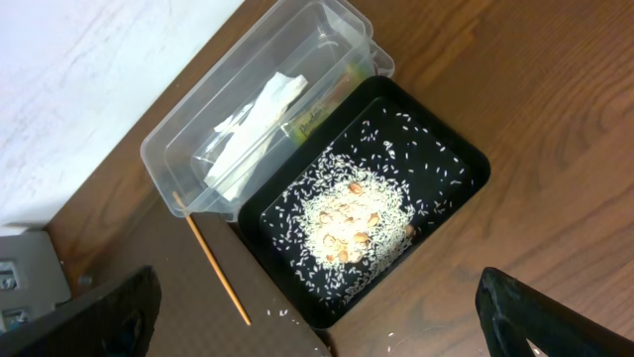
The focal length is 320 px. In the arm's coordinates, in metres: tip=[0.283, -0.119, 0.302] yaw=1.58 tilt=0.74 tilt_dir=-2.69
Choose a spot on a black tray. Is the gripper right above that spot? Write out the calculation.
Black tray: at (448, 163)
Going straight down, the gripper lands at: (412, 264)
Error right in the image ≈ 0.049 m
Error up in the image ≈ 0.118 m
Image right, in the arm's axes = (cos(yaw), sin(yaw)) = (cos(1.58), sin(1.58)) = (-0.009, 1.000)
Image up, in the arm's axes = (-sin(yaw), cos(yaw)) = (-1.000, -0.009)
Move = error right · image right + error up · image up = 0.049 · (-0.009, 1.000) + 0.118 · (-1.000, -0.009) = (-0.118, 0.048) m
Goal = tip + move = (0.283, -0.119) + (-0.118, 0.048) = (0.165, -0.071) m
Distance to move = √((-0.118)² + 0.048²) = 0.127 m
Lined up (within 0.02 m)? 0.127 ≥ 0.02, so no
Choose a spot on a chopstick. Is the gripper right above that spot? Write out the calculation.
Chopstick: at (194, 226)
Going straight down, the gripper lands at: (412, 264)
Error right in the image ≈ -0.317 m
Error up in the image ≈ 0.051 m
Image right, in the arm's axes = (cos(yaw), sin(yaw)) = (cos(1.58), sin(1.58)) = (-0.009, 1.000)
Image up, in the arm's axes = (-sin(yaw), cos(yaw)) = (-1.000, -0.009)
Move = error right · image right + error up · image up = -0.317 · (-0.009, 1.000) + 0.051 · (-1.000, -0.009) = (-0.048, -0.317) m
Goal = tip + move = (0.283, -0.119) + (-0.048, -0.317) = (0.235, -0.436) m
Distance to move = √((-0.048)² + (-0.317)²) = 0.321 m
Lined up (within 0.02 m)? 0.321 ≥ 0.02, so no
